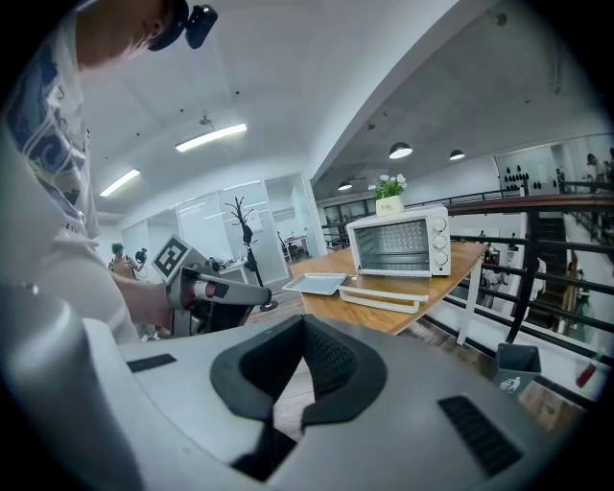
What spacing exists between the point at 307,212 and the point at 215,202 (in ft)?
7.480

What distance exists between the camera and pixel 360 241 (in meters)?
0.716

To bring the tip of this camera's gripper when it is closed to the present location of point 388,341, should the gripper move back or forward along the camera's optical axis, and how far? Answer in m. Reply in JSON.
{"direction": "back", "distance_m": 0.044}

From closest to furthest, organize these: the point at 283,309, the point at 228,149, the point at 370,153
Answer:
1. the point at 283,309
2. the point at 228,149
3. the point at 370,153

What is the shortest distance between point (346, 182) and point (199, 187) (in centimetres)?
482.9

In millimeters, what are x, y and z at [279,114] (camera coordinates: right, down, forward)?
(-509, -2637, 2327)

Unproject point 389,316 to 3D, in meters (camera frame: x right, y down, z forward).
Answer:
(0.265, 0.227, 0.383)

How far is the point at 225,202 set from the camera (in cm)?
309.3

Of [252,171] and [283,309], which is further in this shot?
[252,171]

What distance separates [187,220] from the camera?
9.533 feet

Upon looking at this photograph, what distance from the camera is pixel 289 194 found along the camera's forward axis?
385.2 cm

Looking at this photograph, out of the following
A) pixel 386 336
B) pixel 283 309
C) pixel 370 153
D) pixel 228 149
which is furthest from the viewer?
pixel 370 153

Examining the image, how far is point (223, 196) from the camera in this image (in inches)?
120.60

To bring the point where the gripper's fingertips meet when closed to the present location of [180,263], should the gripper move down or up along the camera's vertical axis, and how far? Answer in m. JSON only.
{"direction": "up", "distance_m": 0.026}

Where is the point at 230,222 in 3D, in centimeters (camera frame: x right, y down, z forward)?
(-173.6, -52.0, 315.2)

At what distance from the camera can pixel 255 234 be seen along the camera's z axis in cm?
330.5

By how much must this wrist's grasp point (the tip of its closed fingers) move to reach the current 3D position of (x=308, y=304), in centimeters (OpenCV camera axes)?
(2.3, 21.0, 49.2)

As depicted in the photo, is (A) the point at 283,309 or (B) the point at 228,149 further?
(B) the point at 228,149

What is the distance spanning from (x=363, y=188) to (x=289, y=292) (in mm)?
4932

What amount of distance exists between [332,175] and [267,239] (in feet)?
11.513

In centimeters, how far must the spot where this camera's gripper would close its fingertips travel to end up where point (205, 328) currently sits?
17.5

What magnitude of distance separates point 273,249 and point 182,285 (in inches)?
131.40

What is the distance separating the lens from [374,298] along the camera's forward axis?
18.68 inches

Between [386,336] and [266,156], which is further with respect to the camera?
[266,156]

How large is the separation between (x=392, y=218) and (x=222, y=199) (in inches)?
140.18

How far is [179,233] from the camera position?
9.425ft

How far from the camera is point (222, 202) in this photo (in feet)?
10.078
